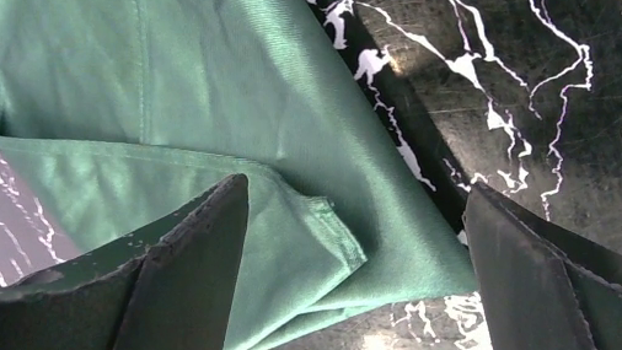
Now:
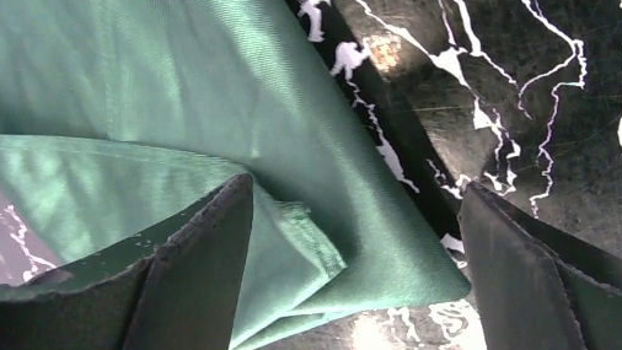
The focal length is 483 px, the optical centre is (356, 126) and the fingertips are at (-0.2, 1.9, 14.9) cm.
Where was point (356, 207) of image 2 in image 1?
[377, 203]
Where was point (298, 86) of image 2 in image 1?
[323, 90]
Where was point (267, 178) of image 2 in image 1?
[293, 177]
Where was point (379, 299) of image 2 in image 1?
[397, 291]
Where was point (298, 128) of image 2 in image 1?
[323, 129]
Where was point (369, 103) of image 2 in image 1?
[389, 106]
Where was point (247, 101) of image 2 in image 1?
[275, 105]
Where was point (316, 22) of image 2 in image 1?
[340, 31]
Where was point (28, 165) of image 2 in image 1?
[62, 168]
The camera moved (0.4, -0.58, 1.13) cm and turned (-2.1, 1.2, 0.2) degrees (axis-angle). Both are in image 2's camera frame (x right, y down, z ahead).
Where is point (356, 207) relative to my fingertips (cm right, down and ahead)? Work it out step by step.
In image 1: (377, 203)
Lens distortion: small
Without the rotation = (377, 203) rotated by (2.1, -1.2, -0.2) degrees = (367, 185)
Disparity in y = 185 - 207 = -22 px
Pixels from centre = 185 - 126 = 59 px
Depth = (focal length * move down - pixels from centre * move ahead) / disparity = (483 * (-0.58) - 59 * 1.13) / (-22) = (-280.14 - 66.67) / (-22) = -346.81 / (-22) = 15.8 cm
Right of the camera = (x - centre x) * depth / focal length = (356 - 356) * 15.8 / 483 = 0.0 cm
Down from the camera = (y - centre y) * depth / focal length = (207 - 126) * 15.8 / 483 = 2.6 cm
Offset = (right, down, depth) - fingertips = (0.0, 2.6, 15.8) - (-0.2, 1.9, 14.9) = (0.2, 0.7, 0.9) cm
Between the fingers? maybe
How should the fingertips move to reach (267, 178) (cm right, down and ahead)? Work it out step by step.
In image 1: (293, 177)
Lens distortion: small
Without the rotation = (293, 177) rotated by (2.1, -1.2, -0.2) degrees = (283, 160)
Disparity in y = 160 - 178 = -18 px
Pixels from centre = 160 - 126 = 34 px
Depth = (focal length * move down - pixels from centre * move ahead) / disparity = (483 * (-0.58) - 34 * 1.13) / (-18) = (-280.14 - 38.42) / (-18) = -318.56 / (-18) = 17.7 cm
Right of the camera = (x - centre x) * depth / focal length = (267 - 356) * 17.7 / 483 = -3.3 cm
Down from the camera = (y - centre y) * depth / focal length = (178 - 126) * 17.7 / 483 = 1.9 cm
Offset = (right, down, depth) - fingertips = (-3.3, 1.9, 17.7) - (-0.2, 1.9, 14.9) = (-3.1, 0.0, 2.8) cm
Between the fingers? no
